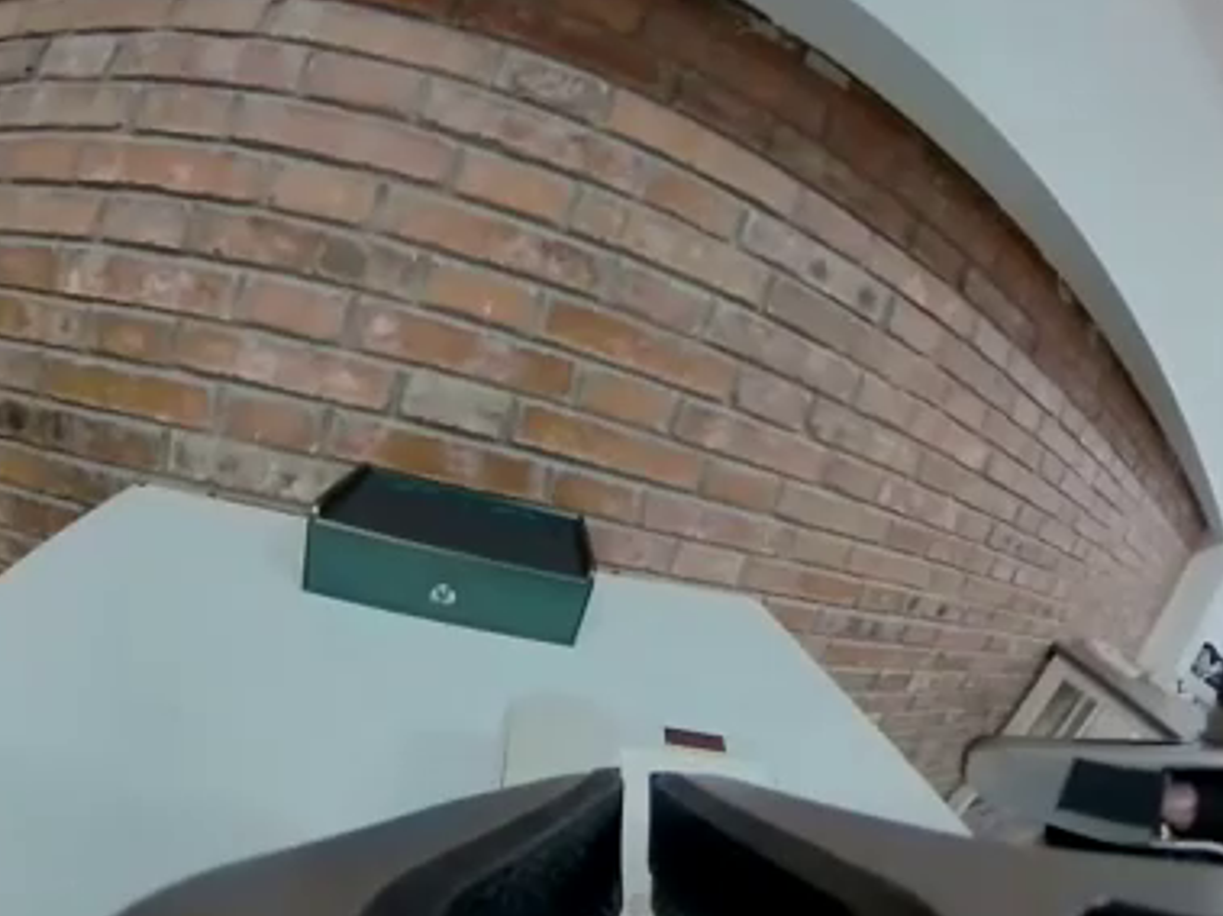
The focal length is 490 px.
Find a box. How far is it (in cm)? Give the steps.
Pixel: (411, 546)
Edge pixels: (312, 522), (592, 585)
Apparent size = √((592 - 312)² + (585 - 522)²) = 287 px
Physical size ≈ 23.8 cm
Depth = focal length · physical size / apparent size = 490 · 23.8 / 287 = 40.6 cm
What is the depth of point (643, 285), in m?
0.495
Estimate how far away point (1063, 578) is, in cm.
106.1
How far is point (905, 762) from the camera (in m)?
0.428
